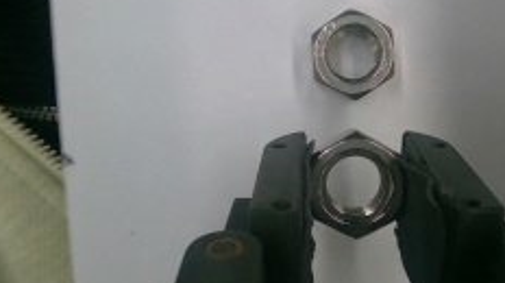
The distance between the lens and the steel hex nut at x=353, y=22 is 12 centimetres.
The steel hex nut at x=353, y=22 has a width of 2 centimetres.
